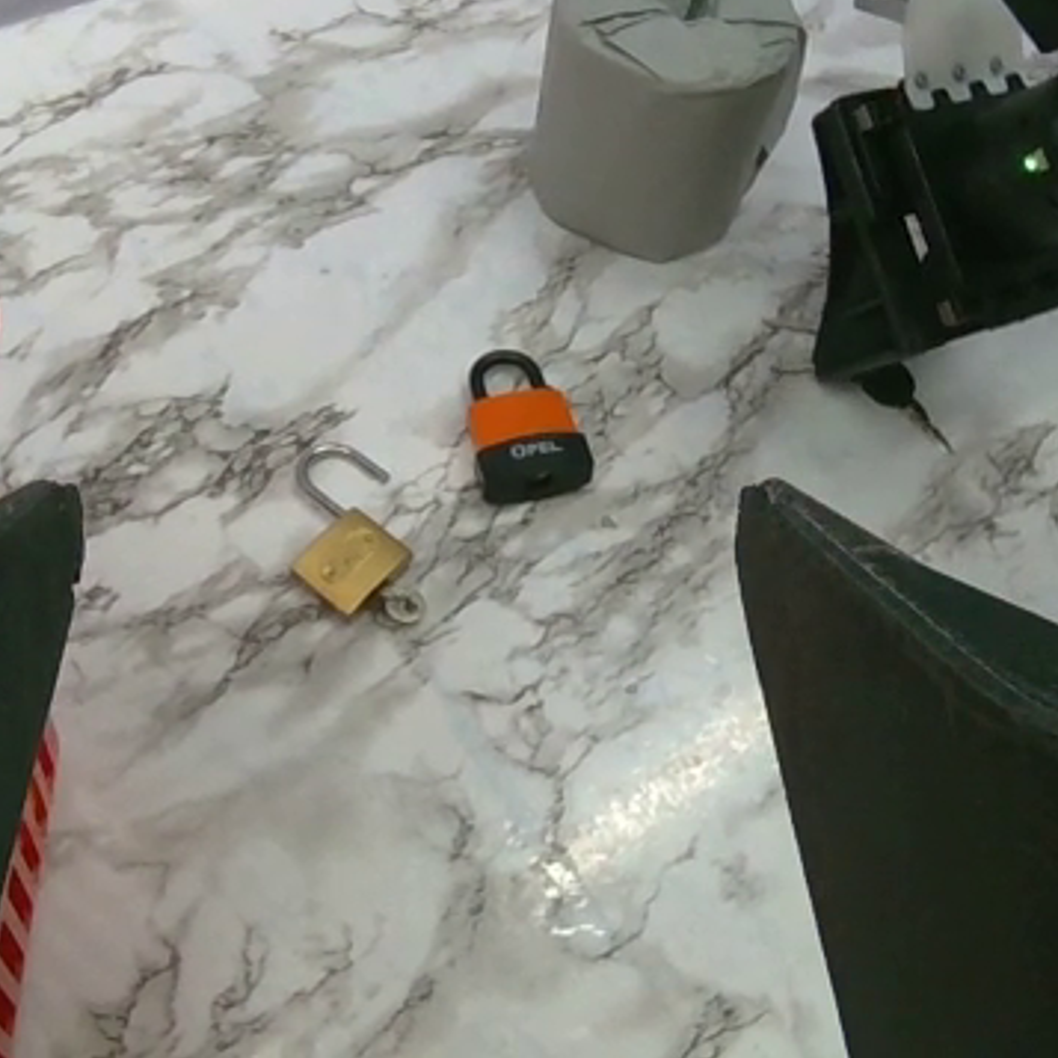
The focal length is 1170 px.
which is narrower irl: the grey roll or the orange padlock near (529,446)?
the orange padlock
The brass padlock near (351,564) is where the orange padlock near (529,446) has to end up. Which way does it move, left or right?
left
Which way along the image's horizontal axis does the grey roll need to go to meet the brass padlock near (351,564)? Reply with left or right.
left
